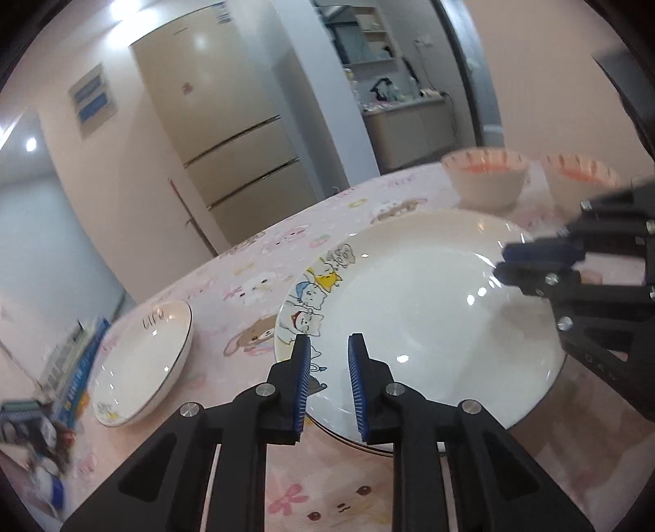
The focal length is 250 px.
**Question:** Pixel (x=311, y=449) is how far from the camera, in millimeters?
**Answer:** Somewhere near 132 mm.

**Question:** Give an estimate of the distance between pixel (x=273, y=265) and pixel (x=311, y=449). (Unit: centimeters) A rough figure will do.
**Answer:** Roughly 26 cm in a straight line.

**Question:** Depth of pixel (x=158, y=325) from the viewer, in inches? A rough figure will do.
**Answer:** Roughly 12 in.

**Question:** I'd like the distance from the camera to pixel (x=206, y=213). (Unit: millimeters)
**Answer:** 1312 mm from the camera.

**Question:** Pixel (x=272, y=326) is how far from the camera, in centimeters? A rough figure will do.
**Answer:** Roughly 24 cm.

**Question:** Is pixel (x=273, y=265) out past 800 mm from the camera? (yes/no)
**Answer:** No.

